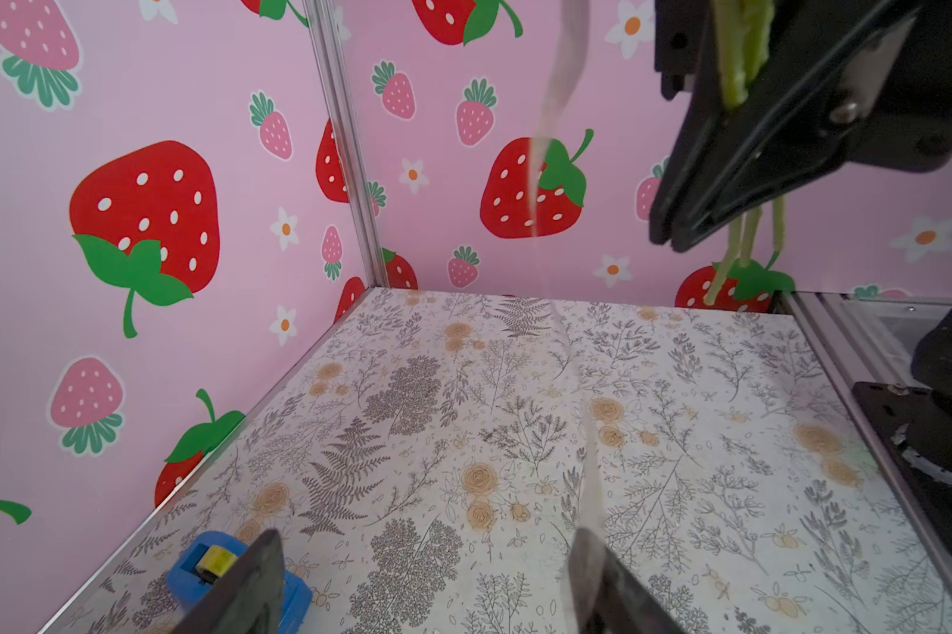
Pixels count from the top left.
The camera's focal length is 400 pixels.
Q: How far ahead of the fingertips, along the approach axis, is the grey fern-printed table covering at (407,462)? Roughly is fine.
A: ~28cm
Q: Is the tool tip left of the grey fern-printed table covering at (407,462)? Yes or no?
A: no
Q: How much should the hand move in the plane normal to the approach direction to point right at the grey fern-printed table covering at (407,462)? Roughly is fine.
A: left 3cm; down 26cm
